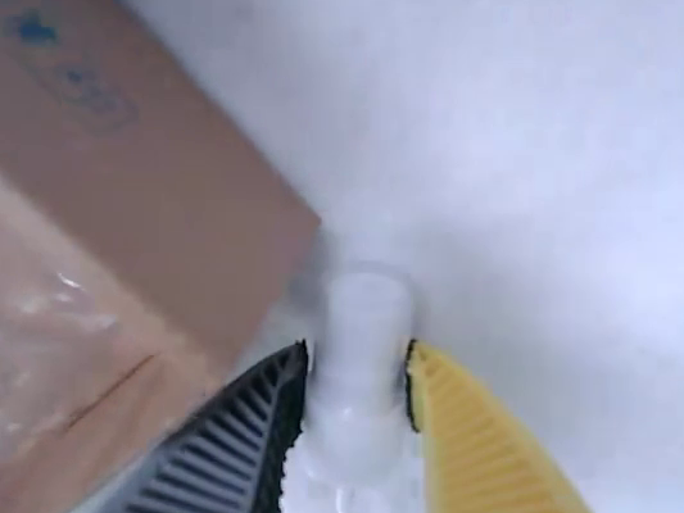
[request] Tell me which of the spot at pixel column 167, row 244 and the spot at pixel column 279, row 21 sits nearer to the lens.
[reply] spot at pixel column 167, row 244
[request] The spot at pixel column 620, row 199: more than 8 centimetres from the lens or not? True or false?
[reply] true
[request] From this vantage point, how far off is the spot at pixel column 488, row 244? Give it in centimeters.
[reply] 12
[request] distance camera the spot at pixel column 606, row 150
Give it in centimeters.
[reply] 11
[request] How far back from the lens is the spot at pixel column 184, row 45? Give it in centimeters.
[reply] 12
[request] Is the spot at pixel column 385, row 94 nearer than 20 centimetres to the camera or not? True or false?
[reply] true
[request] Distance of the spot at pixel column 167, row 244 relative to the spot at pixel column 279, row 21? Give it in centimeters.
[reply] 5
